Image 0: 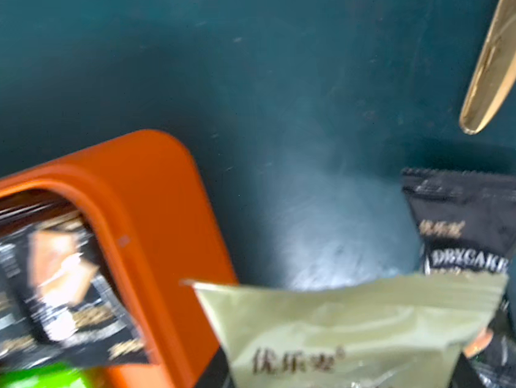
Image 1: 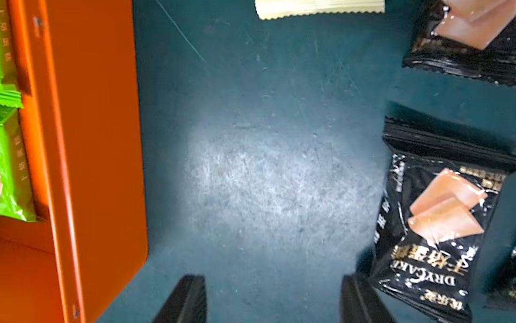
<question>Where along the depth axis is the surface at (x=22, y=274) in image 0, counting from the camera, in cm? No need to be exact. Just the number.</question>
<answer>20</answer>
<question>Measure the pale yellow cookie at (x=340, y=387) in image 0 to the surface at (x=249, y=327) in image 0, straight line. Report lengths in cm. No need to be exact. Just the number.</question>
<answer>2</answer>
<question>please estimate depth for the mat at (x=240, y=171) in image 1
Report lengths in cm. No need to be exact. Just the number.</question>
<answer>20</answer>
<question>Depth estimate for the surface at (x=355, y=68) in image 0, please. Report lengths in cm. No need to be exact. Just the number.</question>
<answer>17</answer>
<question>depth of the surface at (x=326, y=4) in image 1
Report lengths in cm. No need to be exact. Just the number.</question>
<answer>15</answer>
